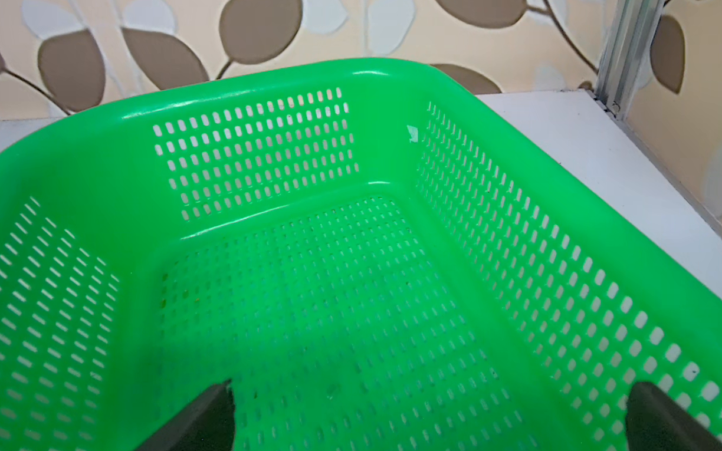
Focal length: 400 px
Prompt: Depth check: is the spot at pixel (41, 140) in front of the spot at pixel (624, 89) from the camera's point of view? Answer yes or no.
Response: Yes.

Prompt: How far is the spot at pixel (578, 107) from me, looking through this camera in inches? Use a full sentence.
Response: The spot at pixel (578, 107) is at a depth of 16.8 inches.

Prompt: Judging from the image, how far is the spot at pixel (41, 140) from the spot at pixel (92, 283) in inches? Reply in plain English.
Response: Straight-line distance, the spot at pixel (41, 140) to the spot at pixel (92, 283): 3.2 inches.

